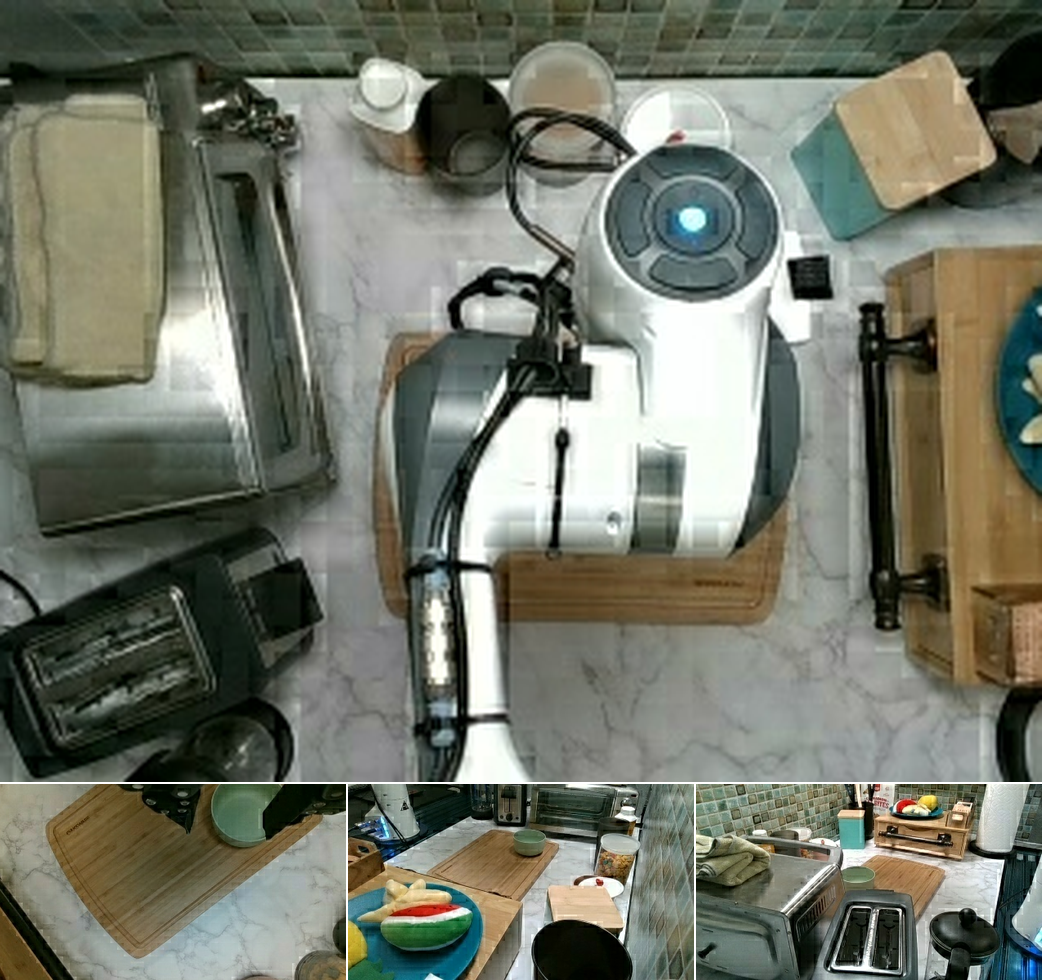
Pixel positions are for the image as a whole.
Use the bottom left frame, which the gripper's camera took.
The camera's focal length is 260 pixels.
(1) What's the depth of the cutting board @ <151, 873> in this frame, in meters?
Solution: Around 0.444 meters.
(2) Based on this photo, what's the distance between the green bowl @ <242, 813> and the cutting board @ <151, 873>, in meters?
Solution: About 0.185 meters, straight-line.
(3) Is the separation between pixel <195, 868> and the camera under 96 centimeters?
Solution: Yes
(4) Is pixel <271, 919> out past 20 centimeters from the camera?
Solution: Yes
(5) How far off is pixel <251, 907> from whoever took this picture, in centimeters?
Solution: Pixel <251, 907> sits about 43.9 centimeters away.
